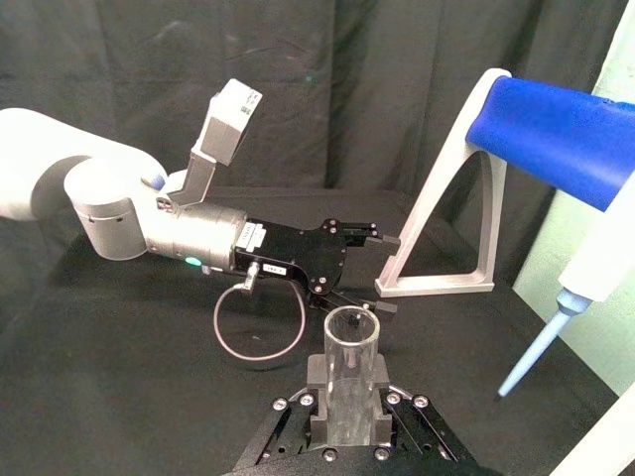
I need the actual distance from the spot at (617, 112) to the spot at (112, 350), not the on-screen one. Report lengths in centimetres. Around 47.2 centimetres, point to point.
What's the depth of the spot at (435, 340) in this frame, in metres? I'd say 0.450 metres.
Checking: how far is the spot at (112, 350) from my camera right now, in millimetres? I'd say 385 millimetres.
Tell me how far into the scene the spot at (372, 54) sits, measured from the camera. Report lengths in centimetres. Maybe 70.1 centimetres.
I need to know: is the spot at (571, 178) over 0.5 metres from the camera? no
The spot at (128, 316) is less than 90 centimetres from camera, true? yes
